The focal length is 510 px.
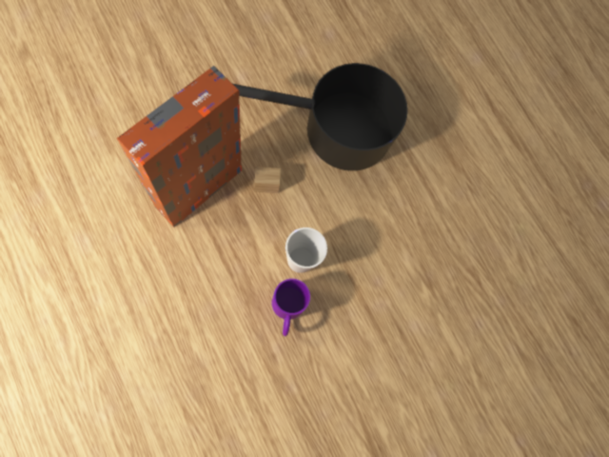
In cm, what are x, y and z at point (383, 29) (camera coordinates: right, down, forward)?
(19.1, -48.2, 124.0)

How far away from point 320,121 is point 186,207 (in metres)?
0.36

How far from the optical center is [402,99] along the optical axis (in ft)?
3.52

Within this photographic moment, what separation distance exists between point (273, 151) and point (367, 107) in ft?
0.81

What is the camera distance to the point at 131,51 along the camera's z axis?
1.15m

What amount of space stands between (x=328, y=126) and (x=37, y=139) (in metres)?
0.62

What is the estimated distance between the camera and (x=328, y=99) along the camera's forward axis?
3.829 ft

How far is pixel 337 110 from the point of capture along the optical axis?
1161 mm

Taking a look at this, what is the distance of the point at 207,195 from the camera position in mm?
1058

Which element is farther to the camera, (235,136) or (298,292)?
(298,292)

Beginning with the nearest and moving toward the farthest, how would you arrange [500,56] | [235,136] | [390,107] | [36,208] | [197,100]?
1. [197,100]
2. [235,136]
3. [36,208]
4. [390,107]
5. [500,56]

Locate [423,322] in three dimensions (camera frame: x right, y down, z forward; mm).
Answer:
(246, 193, 1053)

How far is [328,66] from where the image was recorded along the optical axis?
3.924 feet

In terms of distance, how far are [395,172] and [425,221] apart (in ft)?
0.42

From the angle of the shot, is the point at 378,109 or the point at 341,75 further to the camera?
the point at 378,109

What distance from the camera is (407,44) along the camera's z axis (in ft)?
4.05

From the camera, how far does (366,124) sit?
116.0 centimetres
